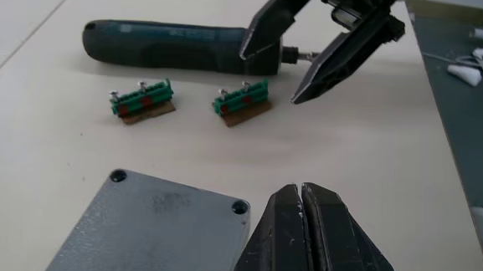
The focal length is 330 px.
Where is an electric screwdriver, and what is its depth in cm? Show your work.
Location: (144, 43)
Edges: (198, 69), (201, 26)
Span in the image = √((201 - 198)² + (69 - 26)²) = 43 px
Physical span ≈ 3.5 cm
Depth = focal length · physical span / span in the image = 330 · 3.5 / 43 = 26.9 cm
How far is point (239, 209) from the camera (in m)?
0.158
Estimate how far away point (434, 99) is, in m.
0.307
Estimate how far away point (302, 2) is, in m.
0.249
